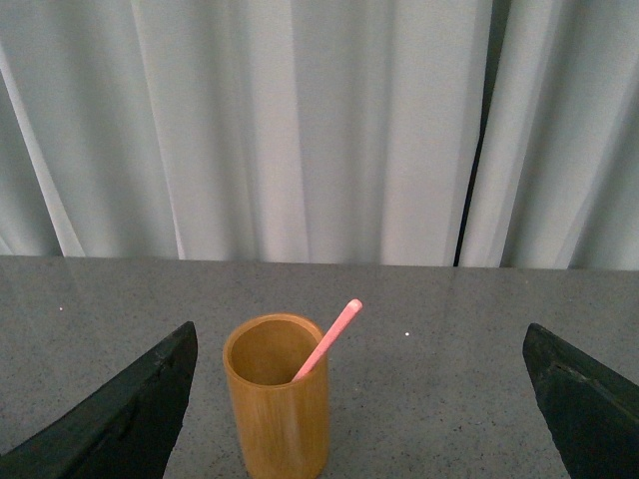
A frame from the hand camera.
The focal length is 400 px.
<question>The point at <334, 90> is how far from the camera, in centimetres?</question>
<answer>52.5 centimetres</answer>
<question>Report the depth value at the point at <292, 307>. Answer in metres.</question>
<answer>0.560 metres</answer>
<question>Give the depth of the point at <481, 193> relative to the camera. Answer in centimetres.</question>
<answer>59.6 centimetres</answer>
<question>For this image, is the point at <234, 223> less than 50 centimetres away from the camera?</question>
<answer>no</answer>
